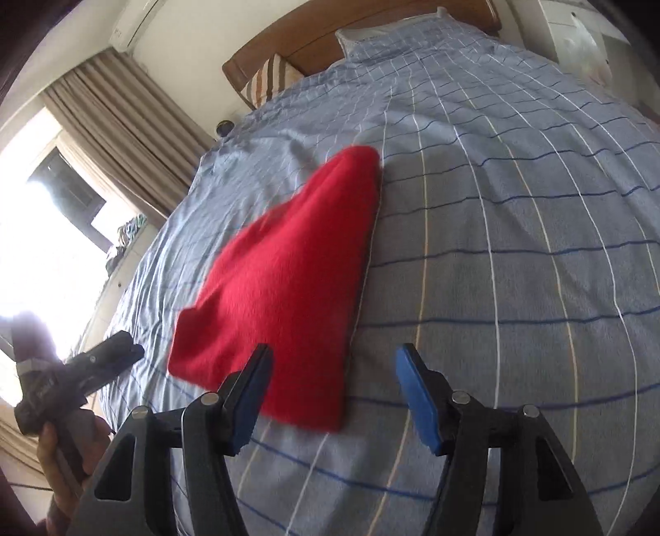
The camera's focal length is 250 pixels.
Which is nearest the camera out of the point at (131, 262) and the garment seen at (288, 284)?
The garment seen at (288, 284)
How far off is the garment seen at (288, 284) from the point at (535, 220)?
18.3 centimeters
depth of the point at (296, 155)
43.5 centimeters
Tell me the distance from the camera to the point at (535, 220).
13.5 centimeters
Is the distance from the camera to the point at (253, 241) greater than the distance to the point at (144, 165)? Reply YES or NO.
NO
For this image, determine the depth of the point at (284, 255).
18.5 centimeters
